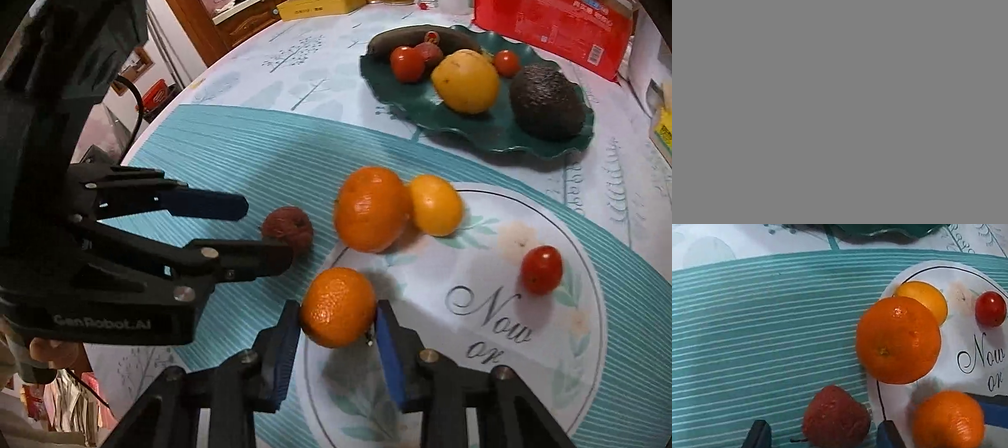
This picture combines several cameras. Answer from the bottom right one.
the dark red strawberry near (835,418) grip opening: 1.2 inches
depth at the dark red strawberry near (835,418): 4.6 inches
